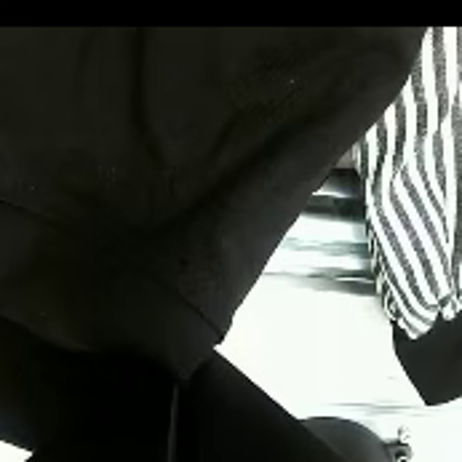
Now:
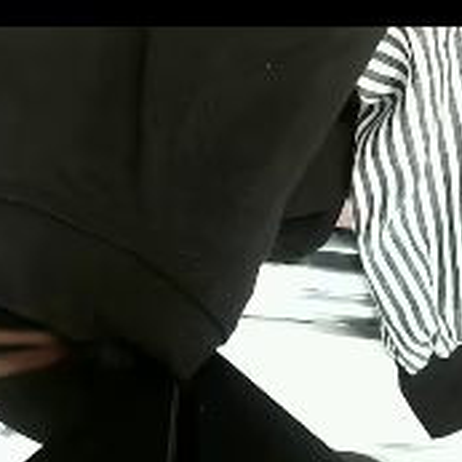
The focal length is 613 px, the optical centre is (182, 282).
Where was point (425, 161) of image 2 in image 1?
[455, 92]
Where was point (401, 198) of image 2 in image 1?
[421, 138]
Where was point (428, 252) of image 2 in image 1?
[445, 201]
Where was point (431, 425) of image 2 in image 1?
[426, 391]
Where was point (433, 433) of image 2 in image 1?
[429, 401]
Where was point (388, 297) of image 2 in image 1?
[395, 254]
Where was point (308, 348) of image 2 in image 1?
[295, 306]
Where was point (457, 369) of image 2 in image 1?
[461, 331]
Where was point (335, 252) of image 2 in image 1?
[330, 196]
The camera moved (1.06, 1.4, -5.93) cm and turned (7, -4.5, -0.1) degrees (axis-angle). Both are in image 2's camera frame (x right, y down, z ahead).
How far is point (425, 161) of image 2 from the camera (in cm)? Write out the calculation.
Match in image 1: (455, 92)
Lens distortion: small
With the camera's turn undone = (455, 92) rotated by (-7, 4.5, 0.1) degrees = (506, 166)
Shift in x = 506 − 425 = 81 px
Pixels from centre = 506 − 182 = 324 px
Depth = (focal length × move right − pixels from centre × move ahead) / shift = (613 × 1.06 − 324 × (-5.93)) / 81 = (649.78 − (-1921.32)) / 81 = 2571.1 / 81 = 31.7 cm
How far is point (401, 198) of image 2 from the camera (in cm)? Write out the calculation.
Match in image 1: (421, 138)
Lens distortion: small
With the camera's turn undone = (421, 138) rotated by (-7, 4.5, 0.1) degrees = (473, 212)
Shift in x = 473 − 401 = 72 px
Pixels from centre = 473 − 182 = 291 px
Depth = (focal length × move right − pixels from centre × move ahead) / shift = (613 × 1.06 − 291 × (-5.93)) / 72 = (649.78 − (-1725.63)) / 72 = 2375.41 / 72 = 33.0 cm
